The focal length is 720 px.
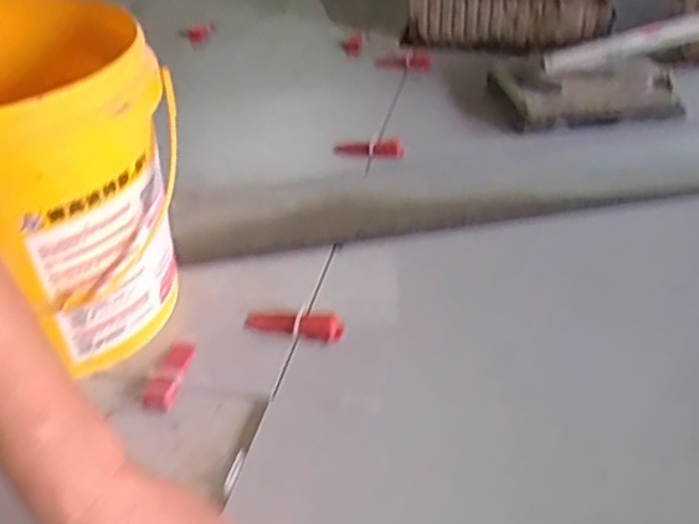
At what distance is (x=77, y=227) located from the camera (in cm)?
52.7

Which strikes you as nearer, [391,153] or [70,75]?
[70,75]

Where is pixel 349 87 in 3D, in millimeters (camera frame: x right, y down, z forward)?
(1, -362, 1501)

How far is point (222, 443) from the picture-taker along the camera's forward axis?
54.8 centimetres

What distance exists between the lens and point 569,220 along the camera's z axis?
0.802 metres

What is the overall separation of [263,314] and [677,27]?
2.327ft

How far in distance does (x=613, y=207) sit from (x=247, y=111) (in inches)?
45.85

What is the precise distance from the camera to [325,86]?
155.2 centimetres

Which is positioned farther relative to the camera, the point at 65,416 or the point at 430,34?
the point at 430,34

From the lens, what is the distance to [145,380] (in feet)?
1.922

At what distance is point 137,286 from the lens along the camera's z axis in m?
0.604

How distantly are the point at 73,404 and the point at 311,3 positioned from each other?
1294 mm

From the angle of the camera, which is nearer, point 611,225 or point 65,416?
point 65,416

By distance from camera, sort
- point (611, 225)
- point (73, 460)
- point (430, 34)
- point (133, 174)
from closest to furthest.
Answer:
1. point (73, 460)
2. point (133, 174)
3. point (611, 225)
4. point (430, 34)

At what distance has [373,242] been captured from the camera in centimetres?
77.3

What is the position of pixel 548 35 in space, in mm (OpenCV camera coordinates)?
(302, -344, 1085)

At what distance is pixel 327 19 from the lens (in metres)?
1.475

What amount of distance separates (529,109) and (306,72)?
2.552ft

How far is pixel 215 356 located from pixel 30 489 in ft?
0.862

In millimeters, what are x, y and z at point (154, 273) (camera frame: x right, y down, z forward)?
(-165, 10, 621)

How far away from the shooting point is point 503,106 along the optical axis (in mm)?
968

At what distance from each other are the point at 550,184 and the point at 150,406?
24.77 inches

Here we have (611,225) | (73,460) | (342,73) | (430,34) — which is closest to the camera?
(73,460)
